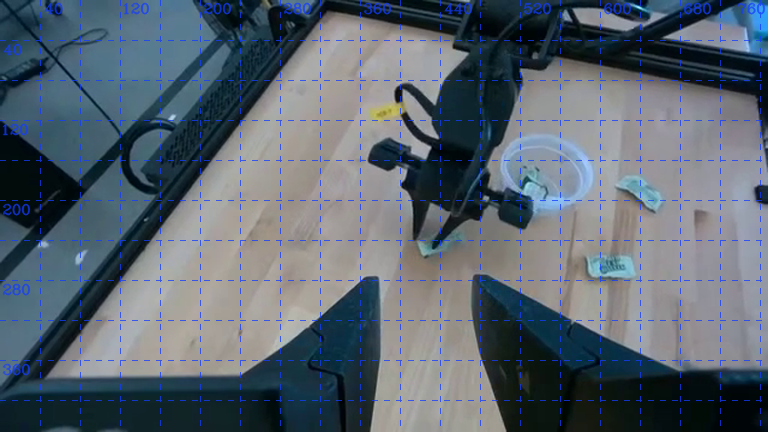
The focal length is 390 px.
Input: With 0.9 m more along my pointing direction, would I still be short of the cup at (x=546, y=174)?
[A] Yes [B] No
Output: B
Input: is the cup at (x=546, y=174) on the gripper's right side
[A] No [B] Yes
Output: B
